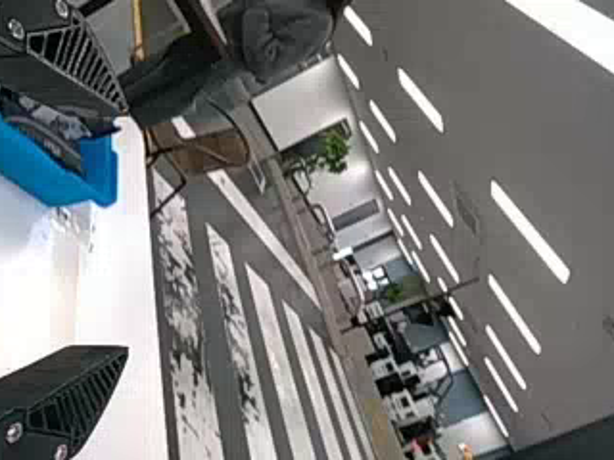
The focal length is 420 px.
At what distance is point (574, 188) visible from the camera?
3.22 m

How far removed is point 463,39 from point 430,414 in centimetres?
658.5

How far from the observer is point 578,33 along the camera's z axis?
2.42m

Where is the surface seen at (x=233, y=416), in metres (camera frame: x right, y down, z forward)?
(-0.432, 1.085, 2.383)

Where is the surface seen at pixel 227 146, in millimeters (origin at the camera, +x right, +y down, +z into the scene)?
(-430, -447, 2202)

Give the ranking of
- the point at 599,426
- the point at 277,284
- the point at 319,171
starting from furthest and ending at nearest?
the point at 319,171
the point at 277,284
the point at 599,426

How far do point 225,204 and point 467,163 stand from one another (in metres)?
2.74

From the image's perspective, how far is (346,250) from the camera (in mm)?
7815

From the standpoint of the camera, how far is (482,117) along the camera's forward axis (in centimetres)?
404.0

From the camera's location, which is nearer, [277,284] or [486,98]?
[486,98]

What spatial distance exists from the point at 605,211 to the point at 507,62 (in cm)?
131.9

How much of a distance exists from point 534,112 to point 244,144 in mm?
2346

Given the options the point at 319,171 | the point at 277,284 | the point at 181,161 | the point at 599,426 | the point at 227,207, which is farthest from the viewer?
the point at 319,171

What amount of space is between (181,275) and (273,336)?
1539mm

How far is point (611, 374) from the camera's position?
3865mm

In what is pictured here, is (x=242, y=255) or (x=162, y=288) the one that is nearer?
(x=162, y=288)

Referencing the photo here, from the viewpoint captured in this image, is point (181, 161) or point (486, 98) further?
point (486, 98)

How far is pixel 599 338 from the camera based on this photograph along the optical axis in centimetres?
379.2

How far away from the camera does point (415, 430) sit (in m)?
7.76

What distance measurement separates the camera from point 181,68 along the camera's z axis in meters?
1.41

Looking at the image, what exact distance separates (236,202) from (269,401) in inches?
98.47

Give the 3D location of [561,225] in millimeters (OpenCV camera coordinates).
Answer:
(2104, -40, 3599)

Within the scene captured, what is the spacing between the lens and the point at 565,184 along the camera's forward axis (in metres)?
3.33
